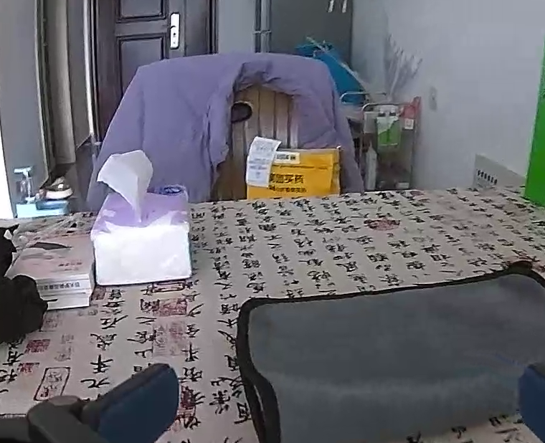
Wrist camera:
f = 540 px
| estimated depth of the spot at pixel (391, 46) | 2498 mm. |
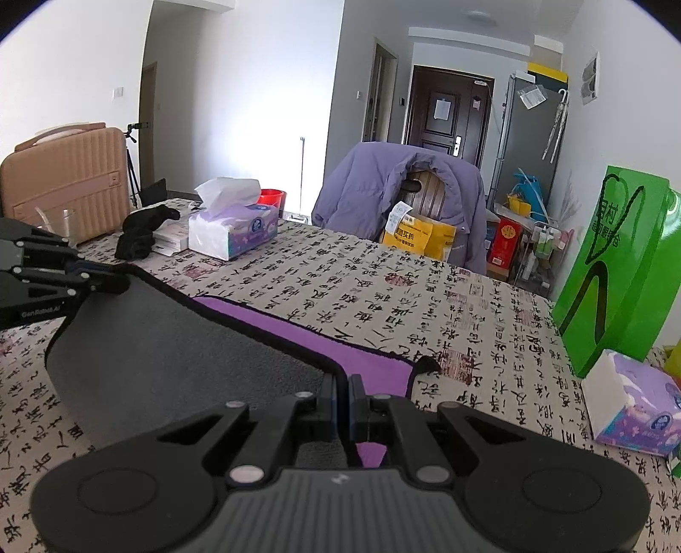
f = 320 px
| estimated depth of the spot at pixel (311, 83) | 2308 mm. |
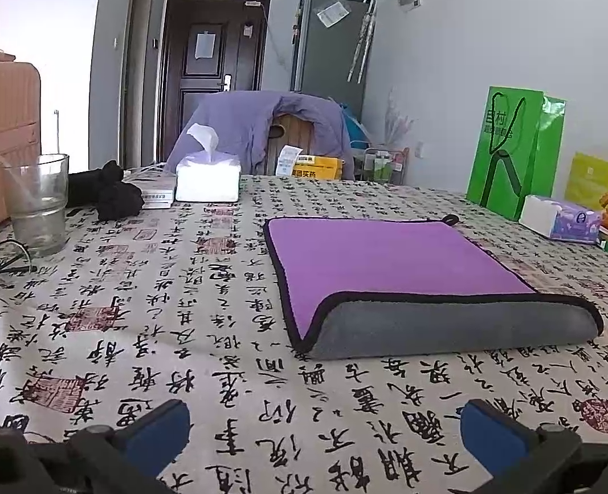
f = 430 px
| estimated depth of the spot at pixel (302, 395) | 250 mm. |
